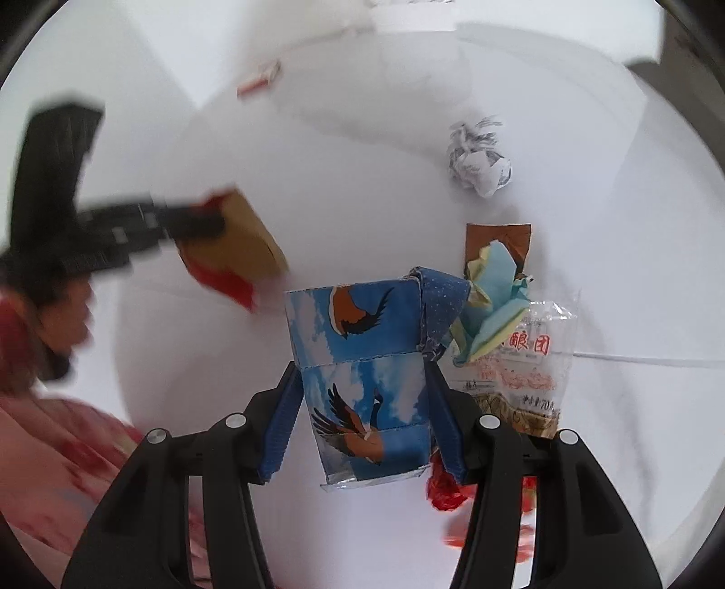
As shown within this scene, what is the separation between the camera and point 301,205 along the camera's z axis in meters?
0.265

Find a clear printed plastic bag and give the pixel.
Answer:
(521,363)

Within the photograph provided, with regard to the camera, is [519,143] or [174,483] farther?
[519,143]

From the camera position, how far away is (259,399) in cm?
8.8

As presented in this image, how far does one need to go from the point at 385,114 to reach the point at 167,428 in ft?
1.438

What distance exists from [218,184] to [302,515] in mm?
395

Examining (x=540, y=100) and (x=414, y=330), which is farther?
(x=540, y=100)

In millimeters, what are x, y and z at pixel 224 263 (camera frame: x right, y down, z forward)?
(-98, -25, 183)

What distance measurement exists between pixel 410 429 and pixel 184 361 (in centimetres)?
24.2

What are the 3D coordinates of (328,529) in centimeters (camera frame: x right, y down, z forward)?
(-2.5, 17.3, 15.5)

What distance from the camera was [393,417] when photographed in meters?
0.105

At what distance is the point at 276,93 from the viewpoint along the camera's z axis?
0.405 meters

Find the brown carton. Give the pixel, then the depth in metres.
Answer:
[240,245], 0.183 metres

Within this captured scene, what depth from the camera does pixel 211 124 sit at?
17.34 inches

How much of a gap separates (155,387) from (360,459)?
0.891ft

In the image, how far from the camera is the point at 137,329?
0.282 metres

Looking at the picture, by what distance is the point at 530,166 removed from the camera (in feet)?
0.710

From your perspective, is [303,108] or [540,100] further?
[303,108]

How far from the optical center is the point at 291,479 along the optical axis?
0.176 metres
